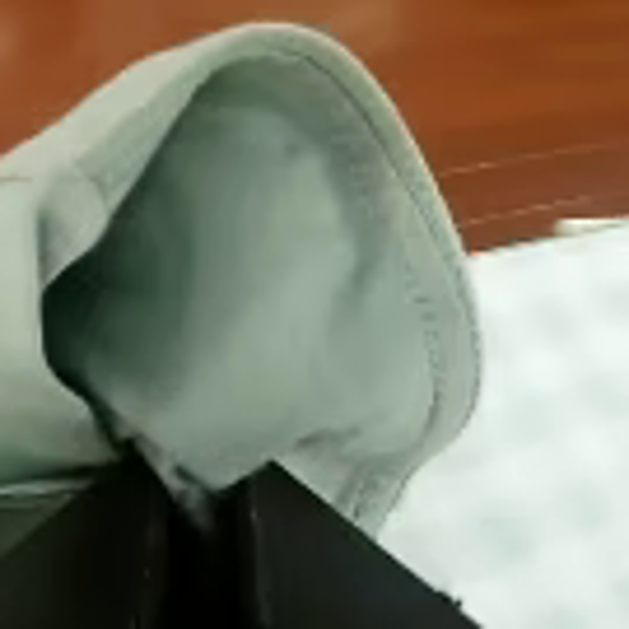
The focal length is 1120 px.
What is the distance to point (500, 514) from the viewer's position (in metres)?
0.817

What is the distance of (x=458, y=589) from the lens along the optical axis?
0.768m

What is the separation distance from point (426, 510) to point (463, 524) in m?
0.028

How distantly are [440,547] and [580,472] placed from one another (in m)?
0.146

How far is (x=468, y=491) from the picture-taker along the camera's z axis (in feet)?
2.689

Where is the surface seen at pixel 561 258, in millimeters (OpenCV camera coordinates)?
(217, -49, 1008)

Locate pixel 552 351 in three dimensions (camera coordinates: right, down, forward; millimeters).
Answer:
(193, 30, 933)

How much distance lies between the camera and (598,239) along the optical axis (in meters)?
1.041

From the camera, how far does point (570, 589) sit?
79.8 centimetres

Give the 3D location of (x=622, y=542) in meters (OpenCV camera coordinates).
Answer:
(0.223, 0.167, 0.838)

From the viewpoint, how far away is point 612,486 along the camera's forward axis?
0.867 m

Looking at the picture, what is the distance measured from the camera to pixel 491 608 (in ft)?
2.517

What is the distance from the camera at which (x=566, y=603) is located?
789 mm

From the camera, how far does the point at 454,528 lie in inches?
31.33
